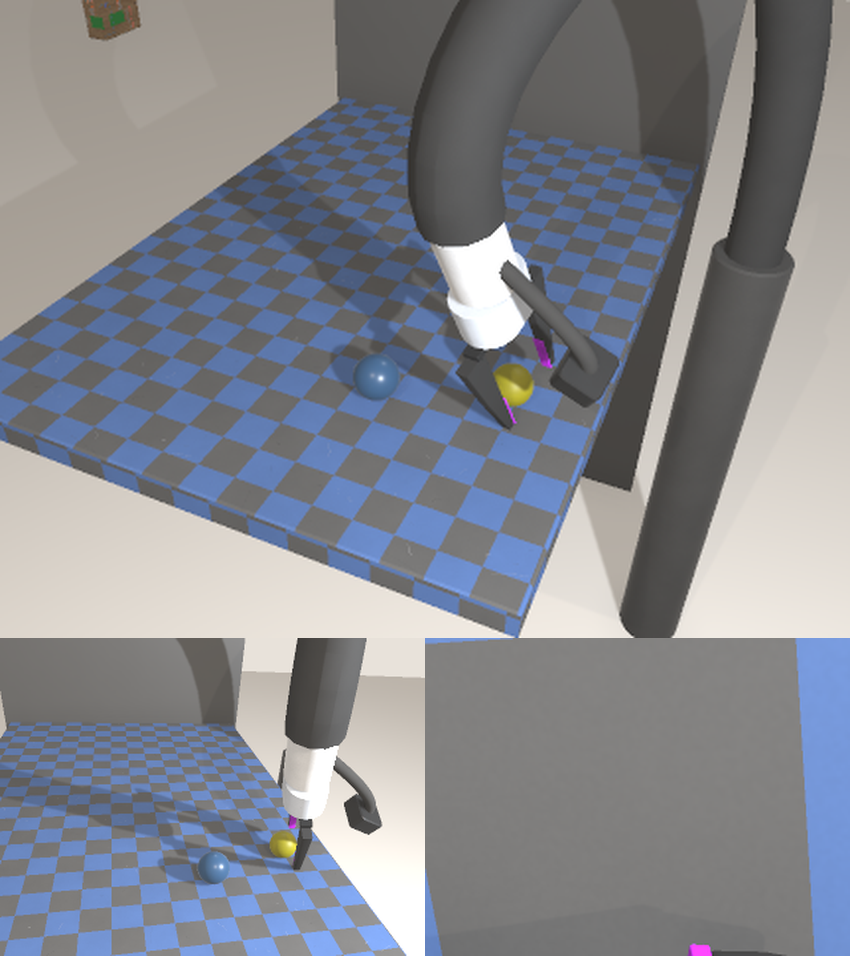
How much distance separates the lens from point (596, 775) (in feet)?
0.342

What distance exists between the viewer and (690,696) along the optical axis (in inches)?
3.91

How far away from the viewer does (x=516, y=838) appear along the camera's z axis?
0.109 meters

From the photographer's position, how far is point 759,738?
0.326ft

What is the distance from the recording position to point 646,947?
11.0cm

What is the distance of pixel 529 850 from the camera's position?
0.109 metres
